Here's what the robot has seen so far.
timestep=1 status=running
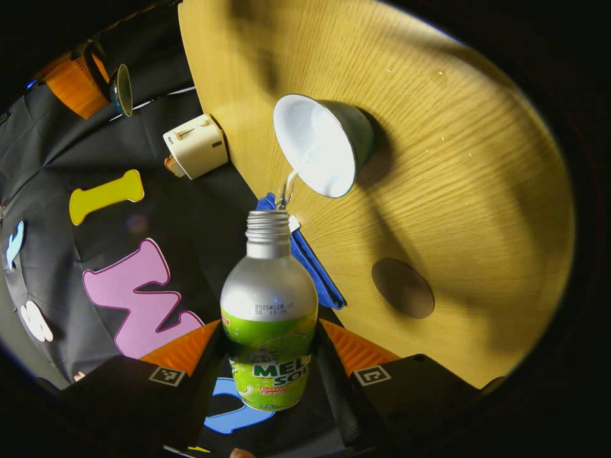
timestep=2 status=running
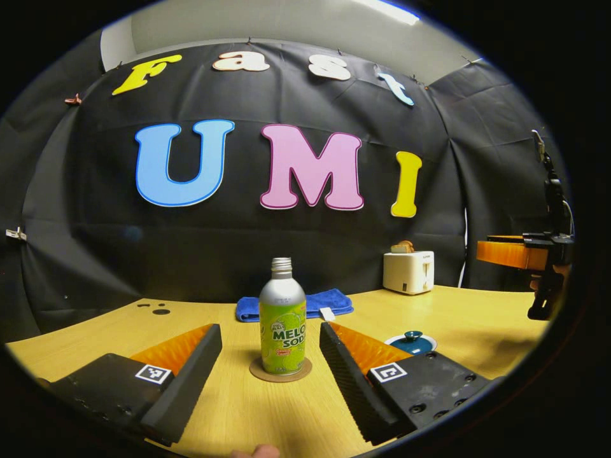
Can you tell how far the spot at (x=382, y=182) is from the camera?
~66.5cm.
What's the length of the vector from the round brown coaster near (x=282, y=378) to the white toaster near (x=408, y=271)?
~51.3cm.
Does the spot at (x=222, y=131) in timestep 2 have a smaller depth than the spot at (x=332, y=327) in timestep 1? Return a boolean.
False
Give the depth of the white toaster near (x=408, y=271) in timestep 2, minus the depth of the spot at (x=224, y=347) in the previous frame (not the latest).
46.2cm.
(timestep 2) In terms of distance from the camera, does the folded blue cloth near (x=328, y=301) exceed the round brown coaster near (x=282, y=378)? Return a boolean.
True
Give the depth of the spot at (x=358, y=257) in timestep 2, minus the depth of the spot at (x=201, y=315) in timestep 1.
24.5cm.
